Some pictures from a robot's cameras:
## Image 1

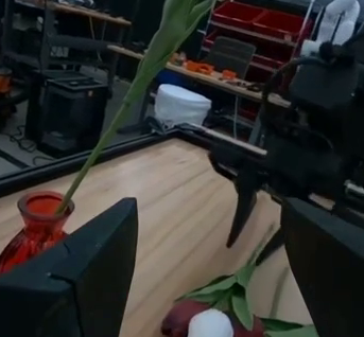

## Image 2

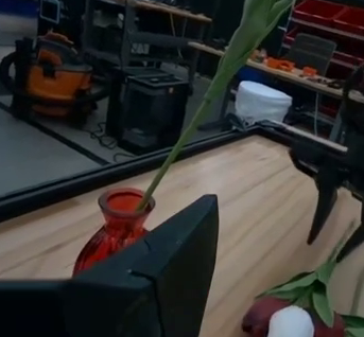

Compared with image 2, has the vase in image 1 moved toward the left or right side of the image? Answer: left
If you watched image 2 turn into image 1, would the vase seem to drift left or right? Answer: left
